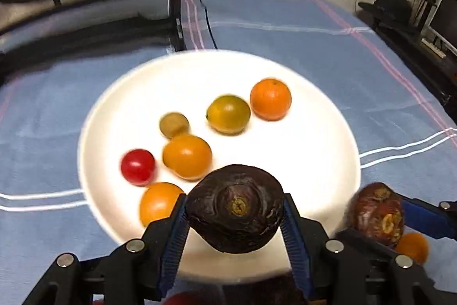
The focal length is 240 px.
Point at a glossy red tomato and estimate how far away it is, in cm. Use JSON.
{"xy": [138, 166], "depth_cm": 17.8}
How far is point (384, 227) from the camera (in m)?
0.106
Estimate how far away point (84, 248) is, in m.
0.156
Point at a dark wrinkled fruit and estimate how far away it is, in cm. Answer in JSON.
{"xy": [234, 207], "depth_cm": 10.5}
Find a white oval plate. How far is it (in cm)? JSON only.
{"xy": [308, 149], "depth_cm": 24.3}
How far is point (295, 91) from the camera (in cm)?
27.5
